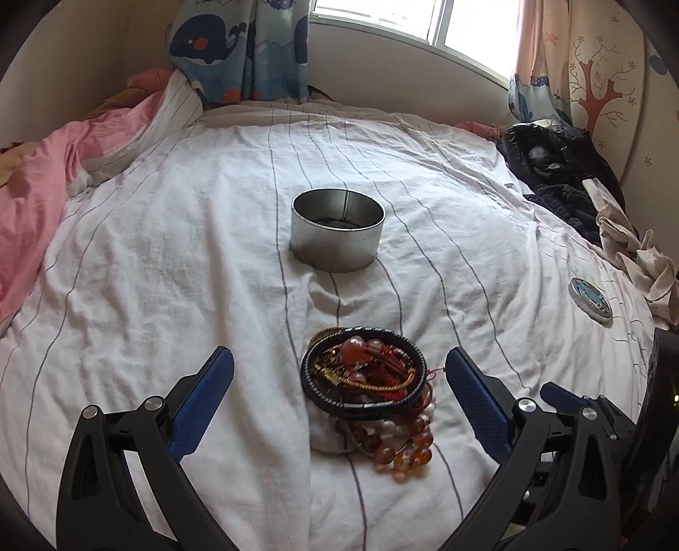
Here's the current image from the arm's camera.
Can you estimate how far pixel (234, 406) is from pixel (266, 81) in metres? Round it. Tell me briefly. About 0.98 m apart.
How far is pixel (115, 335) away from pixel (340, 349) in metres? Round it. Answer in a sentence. That's roughly 0.18 m.
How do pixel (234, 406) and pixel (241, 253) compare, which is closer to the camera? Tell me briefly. pixel (234, 406)
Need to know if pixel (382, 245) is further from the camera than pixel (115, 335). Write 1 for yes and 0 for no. 1
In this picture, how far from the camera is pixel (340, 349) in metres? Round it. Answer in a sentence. The camera is 0.17 m from pixel (340, 349).
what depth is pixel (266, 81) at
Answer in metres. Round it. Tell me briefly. Maybe 0.71 m.
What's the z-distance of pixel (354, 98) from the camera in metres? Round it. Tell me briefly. Maybe 0.91 m.
